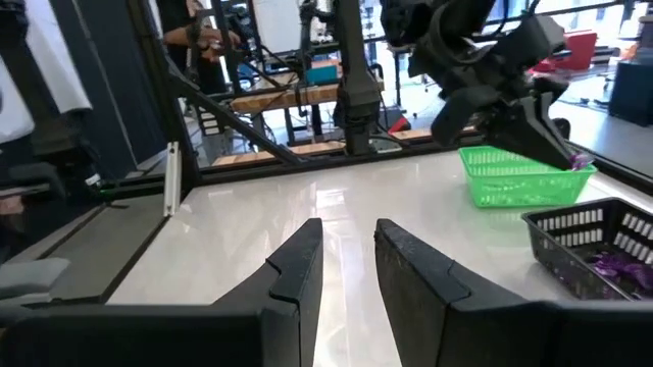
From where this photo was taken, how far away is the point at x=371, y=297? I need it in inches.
13.7

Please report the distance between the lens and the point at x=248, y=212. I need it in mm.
564

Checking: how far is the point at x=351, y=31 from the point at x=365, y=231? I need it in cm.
36.8

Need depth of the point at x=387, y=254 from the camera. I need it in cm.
9.1

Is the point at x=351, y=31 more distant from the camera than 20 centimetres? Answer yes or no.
yes

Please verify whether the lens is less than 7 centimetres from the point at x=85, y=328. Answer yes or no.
yes

